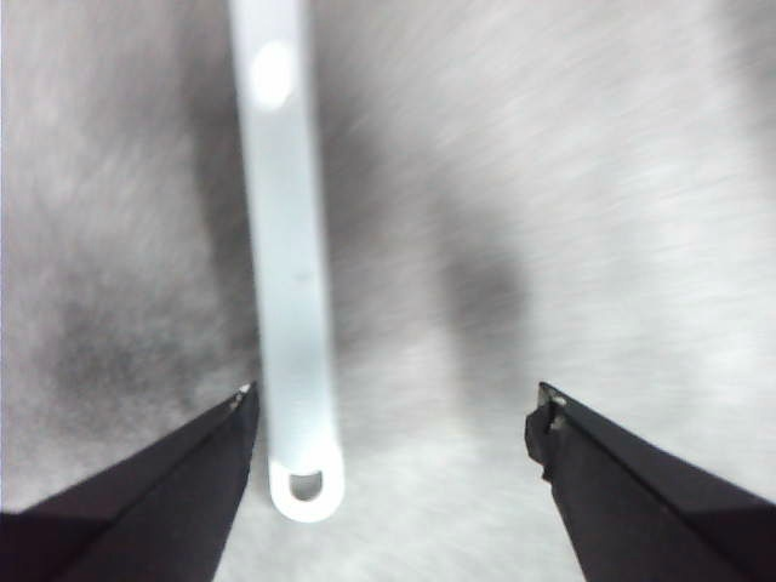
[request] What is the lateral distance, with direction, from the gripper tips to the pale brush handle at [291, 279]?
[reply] left: 3 cm
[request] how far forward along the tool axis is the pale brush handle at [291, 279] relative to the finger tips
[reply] around 4 cm
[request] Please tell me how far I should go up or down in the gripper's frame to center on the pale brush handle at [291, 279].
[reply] up: 2 cm
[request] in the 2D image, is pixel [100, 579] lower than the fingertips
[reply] yes
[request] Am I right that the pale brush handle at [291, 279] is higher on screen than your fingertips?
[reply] yes
